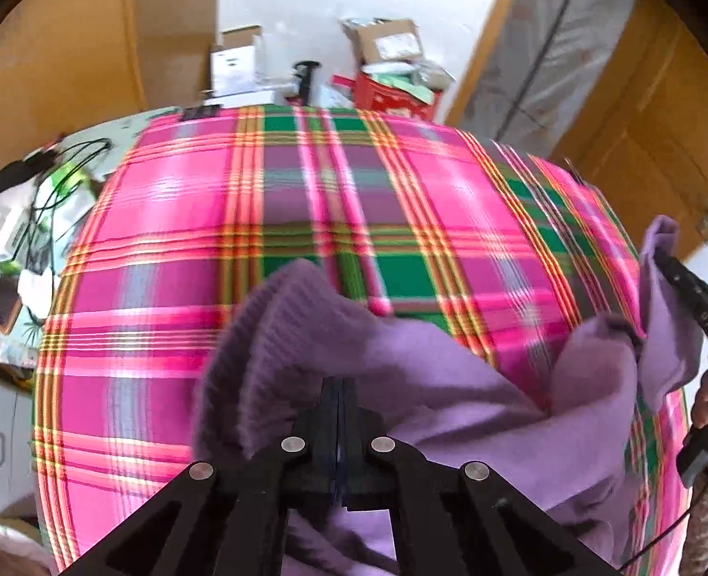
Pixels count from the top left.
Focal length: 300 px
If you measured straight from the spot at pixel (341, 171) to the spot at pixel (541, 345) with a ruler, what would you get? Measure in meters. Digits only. 0.220
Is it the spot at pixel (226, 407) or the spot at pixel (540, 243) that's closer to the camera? spot at pixel (226, 407)
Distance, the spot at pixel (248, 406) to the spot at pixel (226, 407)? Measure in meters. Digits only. 0.017
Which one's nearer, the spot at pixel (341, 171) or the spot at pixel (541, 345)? spot at pixel (541, 345)
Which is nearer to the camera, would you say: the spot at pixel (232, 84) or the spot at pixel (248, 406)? spot at pixel (248, 406)
